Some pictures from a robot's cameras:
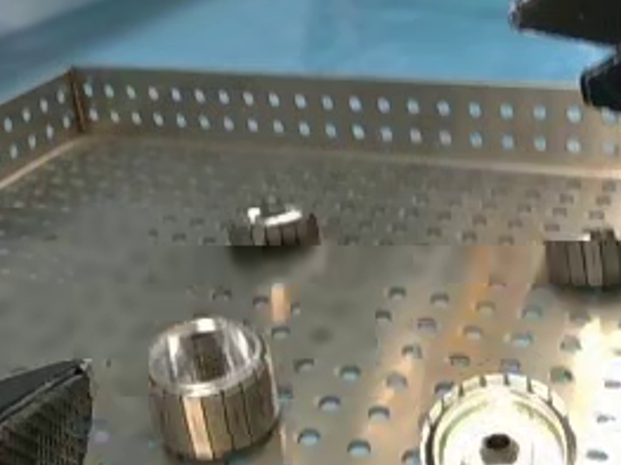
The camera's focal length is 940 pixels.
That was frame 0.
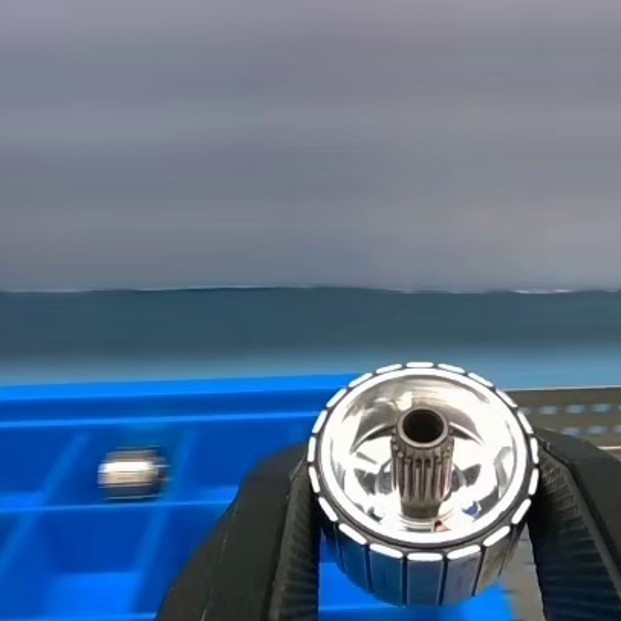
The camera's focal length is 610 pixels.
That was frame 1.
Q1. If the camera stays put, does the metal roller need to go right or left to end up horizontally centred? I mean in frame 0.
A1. right

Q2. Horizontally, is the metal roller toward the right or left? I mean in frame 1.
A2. right

